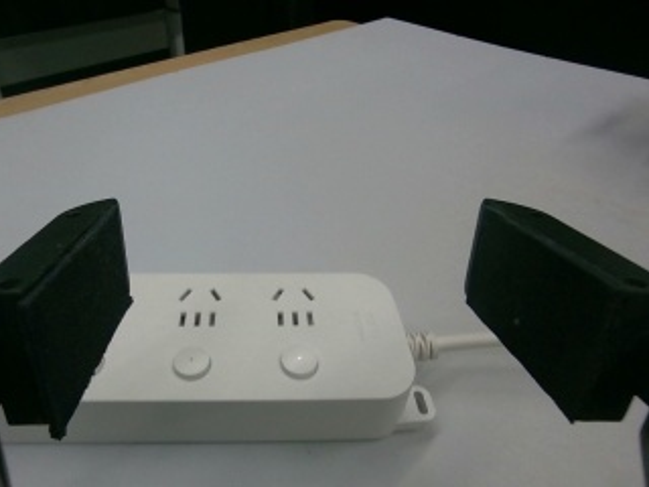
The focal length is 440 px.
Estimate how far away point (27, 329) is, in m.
0.068
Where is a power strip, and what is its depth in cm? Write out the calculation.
Location: (254, 358)
Opposite edges: (250, 274), (250, 439)
Size in pixels = 439 - 274 = 165 px
Real size: about 7.2 cm
Depth = focal length * real size / size in pixels = 440 * 7.2 / 165 = 19.2 cm
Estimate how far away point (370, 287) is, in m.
0.208
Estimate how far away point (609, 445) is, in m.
0.182
